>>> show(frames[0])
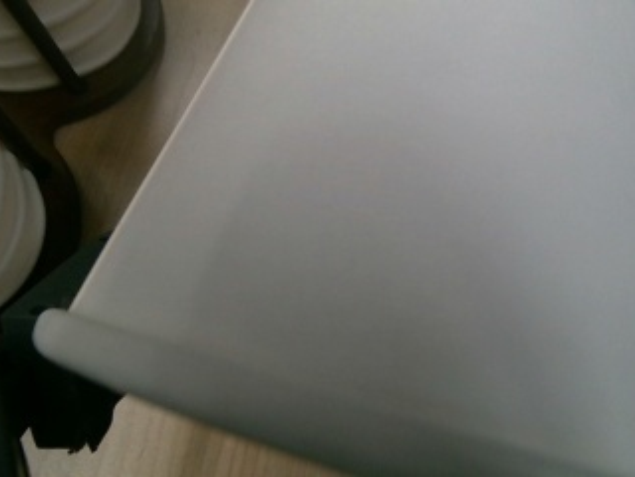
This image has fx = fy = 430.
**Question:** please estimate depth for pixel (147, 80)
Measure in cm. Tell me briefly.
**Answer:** Roughly 18.9 cm from the viewpoint.

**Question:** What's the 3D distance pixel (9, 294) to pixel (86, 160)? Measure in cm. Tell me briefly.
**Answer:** My estimate is 6.3 cm.

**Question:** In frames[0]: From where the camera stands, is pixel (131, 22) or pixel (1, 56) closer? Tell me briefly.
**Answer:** It looks like pixel (1, 56) is nearer.

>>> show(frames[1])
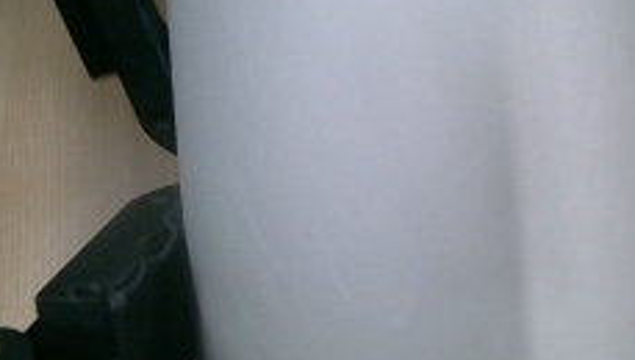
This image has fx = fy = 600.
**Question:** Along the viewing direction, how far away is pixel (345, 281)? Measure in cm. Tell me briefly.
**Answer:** It's about 6.5 cm away.

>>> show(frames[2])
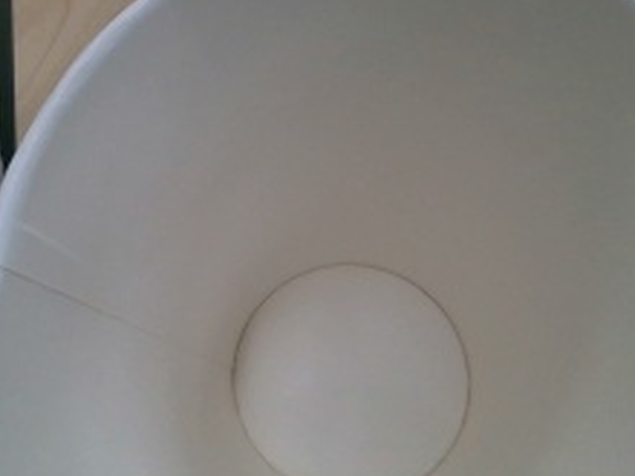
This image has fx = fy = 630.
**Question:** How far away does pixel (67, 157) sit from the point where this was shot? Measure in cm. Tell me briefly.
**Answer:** Looks like 7.4 cm.

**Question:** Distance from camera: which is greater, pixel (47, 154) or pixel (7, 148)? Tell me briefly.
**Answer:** I'd go with pixel (7, 148).

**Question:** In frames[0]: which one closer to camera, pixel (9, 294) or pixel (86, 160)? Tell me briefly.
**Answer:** The closer one is pixel (9, 294).

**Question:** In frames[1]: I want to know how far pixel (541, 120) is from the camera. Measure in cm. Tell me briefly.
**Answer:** 6.3 cm, roughly.

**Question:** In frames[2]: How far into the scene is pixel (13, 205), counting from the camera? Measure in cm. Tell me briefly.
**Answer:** It's roughly 7.1 cm from the lens.

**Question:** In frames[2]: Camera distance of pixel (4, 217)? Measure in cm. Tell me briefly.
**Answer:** 7.0 cm.

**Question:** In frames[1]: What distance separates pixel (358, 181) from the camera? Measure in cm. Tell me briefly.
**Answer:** Roughly 6.5 cm from the viewpoint.

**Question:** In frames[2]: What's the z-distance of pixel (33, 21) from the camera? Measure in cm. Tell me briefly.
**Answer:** I'd say 33.7 cm.

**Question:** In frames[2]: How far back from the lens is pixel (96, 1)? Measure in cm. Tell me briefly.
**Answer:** Close to 36.3 cm.

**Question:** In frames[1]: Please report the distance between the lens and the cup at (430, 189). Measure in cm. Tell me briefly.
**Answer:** Its depth is about 6.3 cm.

